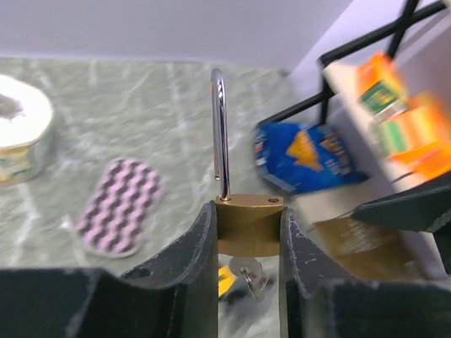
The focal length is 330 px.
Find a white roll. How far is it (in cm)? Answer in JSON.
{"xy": [27, 113], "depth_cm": 37.7}
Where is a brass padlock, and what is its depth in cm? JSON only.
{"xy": [248, 217], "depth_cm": 14.1}
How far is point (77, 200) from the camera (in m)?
0.45
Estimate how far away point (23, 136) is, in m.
0.36
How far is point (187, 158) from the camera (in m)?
0.59
